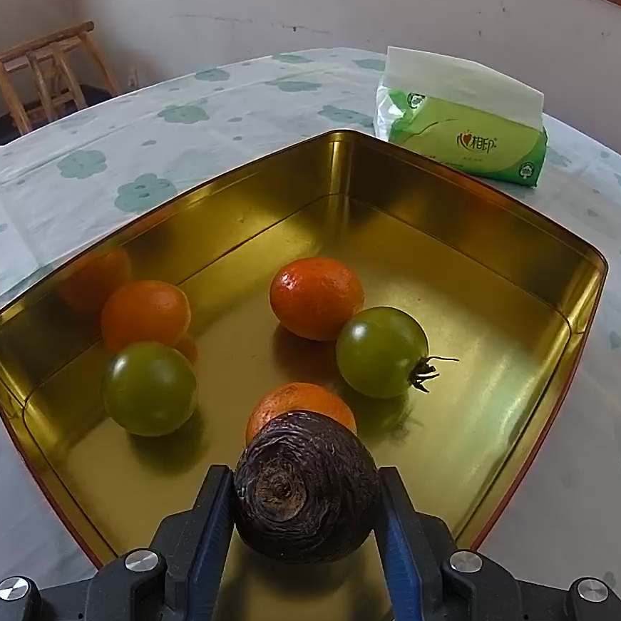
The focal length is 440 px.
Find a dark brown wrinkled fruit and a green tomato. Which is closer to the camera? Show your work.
Dark brown wrinkled fruit: pixel (304, 474), depth ≈ 10.4 cm
Green tomato: pixel (150, 381), depth ≈ 14.8 cm
Comparison: 10.4 < 14.8
Closer to the camera: dark brown wrinkled fruit
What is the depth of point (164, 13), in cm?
124.0
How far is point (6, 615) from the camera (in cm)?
5.4
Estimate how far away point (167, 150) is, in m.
0.33
